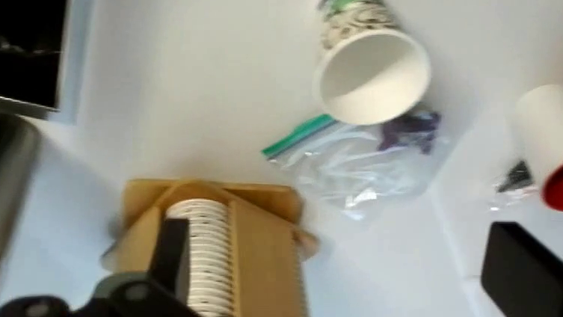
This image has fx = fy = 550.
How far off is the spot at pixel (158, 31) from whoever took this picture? Close to 20.3 in.
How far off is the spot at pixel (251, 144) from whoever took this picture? Close to 24.7 in.
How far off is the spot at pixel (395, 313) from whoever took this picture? Close to 36.0 in.
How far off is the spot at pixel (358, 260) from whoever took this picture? Close to 31.6 in.
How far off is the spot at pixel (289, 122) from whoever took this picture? Close to 24.1 in.
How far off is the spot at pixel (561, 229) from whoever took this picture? Close to 30.6 in.
